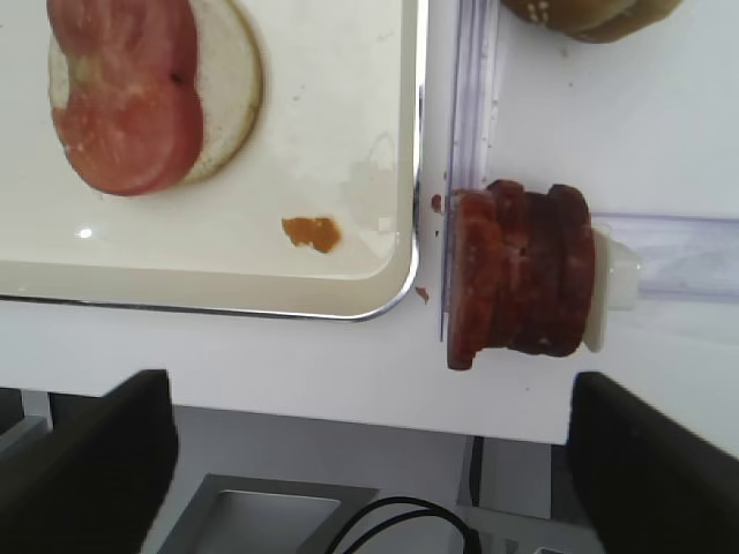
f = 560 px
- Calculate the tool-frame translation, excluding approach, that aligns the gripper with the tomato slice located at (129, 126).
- Left by 93 millimetres, up by 41 millimetres
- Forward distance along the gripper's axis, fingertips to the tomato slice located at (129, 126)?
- 125 millimetres
